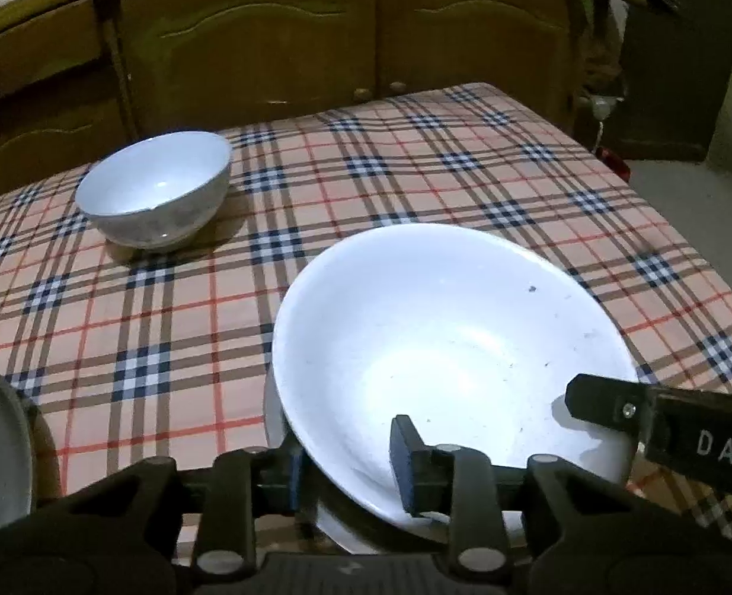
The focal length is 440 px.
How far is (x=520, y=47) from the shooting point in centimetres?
62.3

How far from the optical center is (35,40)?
0.410m

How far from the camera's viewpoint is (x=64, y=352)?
9.98 inches

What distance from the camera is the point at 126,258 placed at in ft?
1.057

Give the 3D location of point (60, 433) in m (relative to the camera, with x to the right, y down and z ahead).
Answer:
(-0.184, 0.079, 0.210)

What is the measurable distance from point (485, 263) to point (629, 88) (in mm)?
1584

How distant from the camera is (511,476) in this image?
0.096 meters

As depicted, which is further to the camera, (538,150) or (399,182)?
(538,150)

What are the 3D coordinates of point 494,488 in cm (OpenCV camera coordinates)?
(2.6, 3.9, 8.2)

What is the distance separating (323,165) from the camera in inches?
16.44

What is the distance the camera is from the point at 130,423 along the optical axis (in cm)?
21.8

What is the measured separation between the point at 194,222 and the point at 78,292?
11.3cm

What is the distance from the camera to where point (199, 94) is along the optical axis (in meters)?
0.571

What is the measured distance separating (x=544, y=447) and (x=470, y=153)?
365 millimetres

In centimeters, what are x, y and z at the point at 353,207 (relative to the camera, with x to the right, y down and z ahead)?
(-1.0, -7.7, 37.2)

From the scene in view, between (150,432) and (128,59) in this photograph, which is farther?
(128,59)

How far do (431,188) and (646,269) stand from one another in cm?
20.7

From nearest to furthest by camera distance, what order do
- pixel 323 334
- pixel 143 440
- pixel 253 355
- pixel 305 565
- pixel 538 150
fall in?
1. pixel 305 565
2. pixel 323 334
3. pixel 143 440
4. pixel 253 355
5. pixel 538 150

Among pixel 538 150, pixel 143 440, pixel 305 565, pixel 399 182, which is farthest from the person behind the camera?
pixel 538 150

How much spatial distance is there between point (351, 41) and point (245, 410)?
55.9 centimetres

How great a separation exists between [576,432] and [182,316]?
0.803ft

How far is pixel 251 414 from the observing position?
22.7 centimetres
